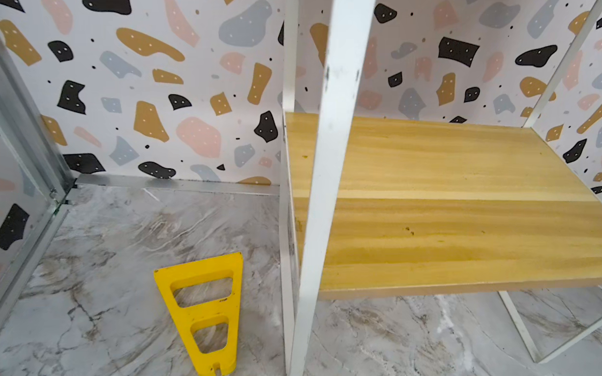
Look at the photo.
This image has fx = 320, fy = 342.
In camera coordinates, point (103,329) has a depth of 329mm.
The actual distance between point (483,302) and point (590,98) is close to 333mm.
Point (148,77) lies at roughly 420mm from the camera.
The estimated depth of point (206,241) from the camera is 420mm.
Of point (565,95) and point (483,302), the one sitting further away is point (565,95).
